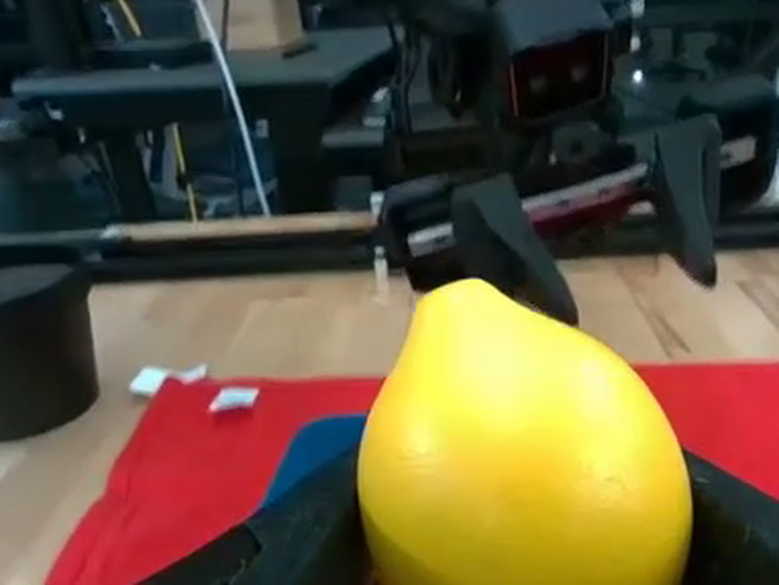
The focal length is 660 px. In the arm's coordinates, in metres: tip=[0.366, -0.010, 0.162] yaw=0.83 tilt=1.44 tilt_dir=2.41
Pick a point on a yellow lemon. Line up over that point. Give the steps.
Yellow lemon: at (521, 486)
Where the gripper would land: (516, 475)
Error right in the image ≈ -0.001 m
Error up in the image ≈ -0.027 m
Image right, in the arm's axes = (cos(yaw), sin(yaw)) = (cos(0.83), sin(0.83)) = (0.675, 0.738)
Image up, in the arm's axes = (-sin(yaw), cos(yaw)) = (-0.738, 0.675)
Move = error right × image right + error up × image up = -0.001 × (0.675, 0.738) + (-0.027) × (-0.738, 0.675) = (0.019, -0.019) m
New position = tip + move = (0.366, -0.010) + (0.019, -0.019) = (0.385, -0.029) m
Length of the move = √(0.019² + (-0.019)²) = 0.027 m
Lined up before the move (within 0.02 m)? 0.027 ≥ 0.02, so no
